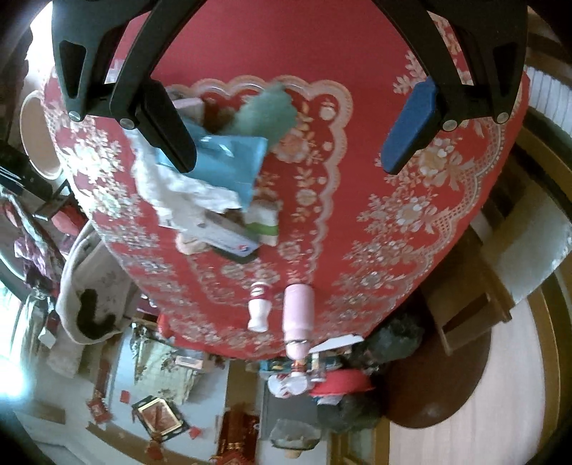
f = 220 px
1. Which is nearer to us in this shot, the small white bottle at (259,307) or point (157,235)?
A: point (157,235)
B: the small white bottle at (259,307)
A
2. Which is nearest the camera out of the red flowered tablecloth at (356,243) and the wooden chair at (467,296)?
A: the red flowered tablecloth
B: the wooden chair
A
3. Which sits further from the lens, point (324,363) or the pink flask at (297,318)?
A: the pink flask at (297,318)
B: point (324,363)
B
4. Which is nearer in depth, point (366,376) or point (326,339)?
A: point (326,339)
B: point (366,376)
A
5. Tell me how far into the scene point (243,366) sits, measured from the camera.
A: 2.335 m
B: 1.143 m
A
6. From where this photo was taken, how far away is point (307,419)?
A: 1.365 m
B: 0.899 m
A
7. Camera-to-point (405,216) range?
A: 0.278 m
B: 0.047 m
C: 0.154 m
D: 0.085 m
A
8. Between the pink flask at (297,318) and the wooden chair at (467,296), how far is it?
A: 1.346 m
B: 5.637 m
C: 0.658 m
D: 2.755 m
C
